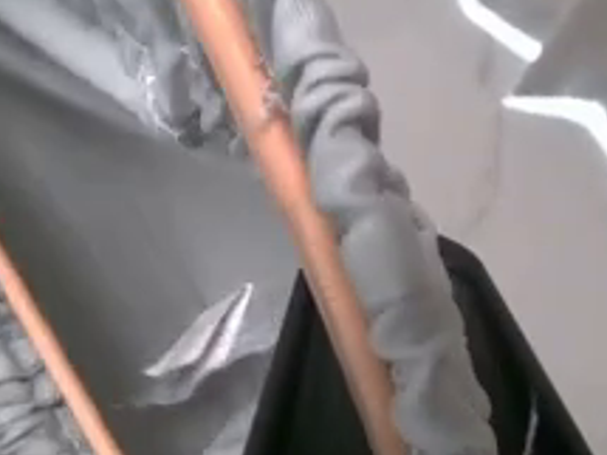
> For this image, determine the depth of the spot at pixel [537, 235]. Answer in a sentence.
The range from the camera to the spot at pixel [537, 235] is 1.37 m.
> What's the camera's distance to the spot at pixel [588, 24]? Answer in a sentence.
The distance from the camera to the spot at pixel [588, 24] is 1.38 m.
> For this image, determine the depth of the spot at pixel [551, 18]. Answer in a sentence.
The spot at pixel [551, 18] lies at roughly 1.44 m from the camera.
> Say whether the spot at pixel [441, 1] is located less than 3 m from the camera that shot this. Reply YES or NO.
YES
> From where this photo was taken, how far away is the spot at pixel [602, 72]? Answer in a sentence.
The camera's distance to the spot at pixel [602, 72] comes out to 1.42 m.
